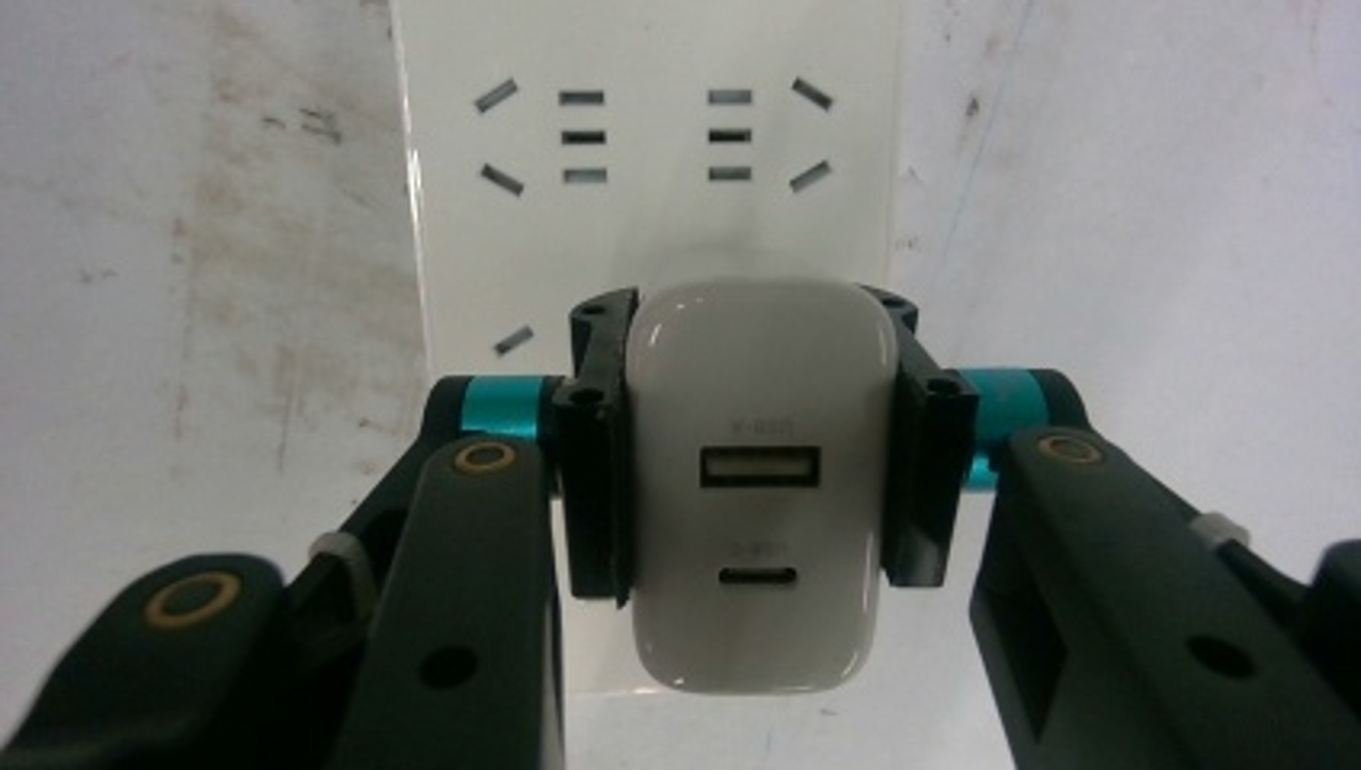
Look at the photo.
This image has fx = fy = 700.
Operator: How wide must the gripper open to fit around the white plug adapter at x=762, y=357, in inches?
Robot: Maybe 1.3 inches.
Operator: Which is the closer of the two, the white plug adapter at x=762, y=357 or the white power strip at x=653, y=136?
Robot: Closer: the white plug adapter
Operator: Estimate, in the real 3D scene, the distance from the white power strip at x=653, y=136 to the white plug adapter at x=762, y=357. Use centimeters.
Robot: Around 5.4 centimeters, point to point.
